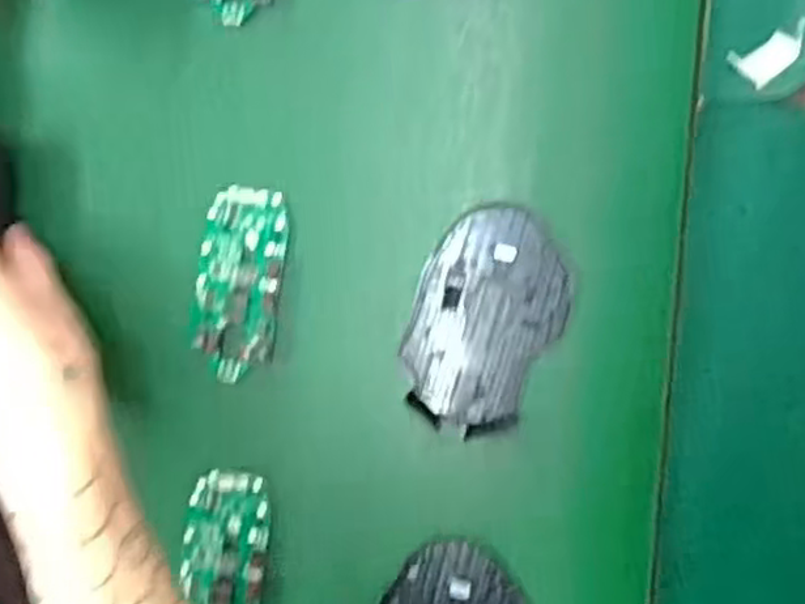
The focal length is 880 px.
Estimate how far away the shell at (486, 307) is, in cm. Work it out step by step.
Edges: (538, 216), (428, 421)
Physical size ≈ 12.0 cm
Apparent size = √((538 − 428)² + (421 − 216)²) = 233 px
Depth = focal length × physical size ÷ apparent size = 880 × 12.0 ÷ 233 = 45.3 cm
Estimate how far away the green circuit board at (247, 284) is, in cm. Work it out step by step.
Edges: (254, 187), (225, 383)
Physical size ≈ 10.5 cm
Apparent size = √((254 − 225)² + (383 − 187)²) = 198 px
Depth = focal length × physical size ÷ apparent size = 880 × 10.5 ÷ 198 = 46.7 cm
